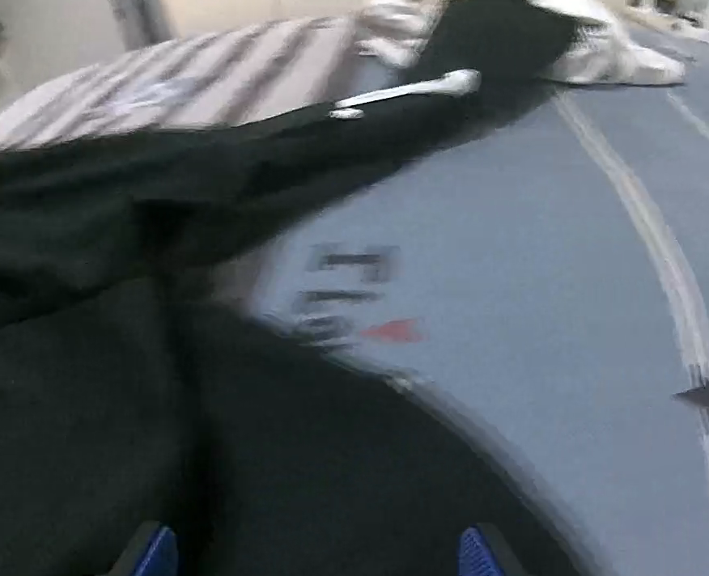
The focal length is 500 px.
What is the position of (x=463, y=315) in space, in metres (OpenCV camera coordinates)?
(0.057, 0.013, 0.258)

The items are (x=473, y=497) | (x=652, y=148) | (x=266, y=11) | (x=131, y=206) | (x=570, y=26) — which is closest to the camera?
(x=473, y=497)

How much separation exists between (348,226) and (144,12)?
1915 mm

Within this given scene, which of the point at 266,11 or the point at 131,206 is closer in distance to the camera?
the point at 131,206

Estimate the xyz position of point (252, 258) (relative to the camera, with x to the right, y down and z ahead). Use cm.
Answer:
(-6.5, -2.0, 31.7)

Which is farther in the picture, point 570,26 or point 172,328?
point 570,26

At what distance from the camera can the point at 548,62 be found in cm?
53.8

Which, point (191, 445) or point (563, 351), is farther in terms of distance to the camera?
point (563, 351)

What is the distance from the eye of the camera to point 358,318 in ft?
0.866

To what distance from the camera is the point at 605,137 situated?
0.429 m

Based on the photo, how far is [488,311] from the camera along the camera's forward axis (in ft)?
0.850

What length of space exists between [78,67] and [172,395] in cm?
279.7

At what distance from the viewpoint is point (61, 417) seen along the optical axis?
203 millimetres

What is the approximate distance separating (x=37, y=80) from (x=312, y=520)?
3061 mm

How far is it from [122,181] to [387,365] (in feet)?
0.769

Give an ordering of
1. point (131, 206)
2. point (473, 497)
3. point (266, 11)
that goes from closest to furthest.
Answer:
point (473, 497) → point (131, 206) → point (266, 11)

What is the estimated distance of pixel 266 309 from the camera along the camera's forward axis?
27.7cm

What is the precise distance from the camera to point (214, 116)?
0.549 m

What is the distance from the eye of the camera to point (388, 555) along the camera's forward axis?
0.155m

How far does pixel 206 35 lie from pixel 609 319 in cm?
112.3

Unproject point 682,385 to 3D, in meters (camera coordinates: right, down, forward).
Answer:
(0.164, 0.038, 0.208)

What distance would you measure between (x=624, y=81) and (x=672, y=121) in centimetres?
12.2

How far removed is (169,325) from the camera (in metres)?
0.242
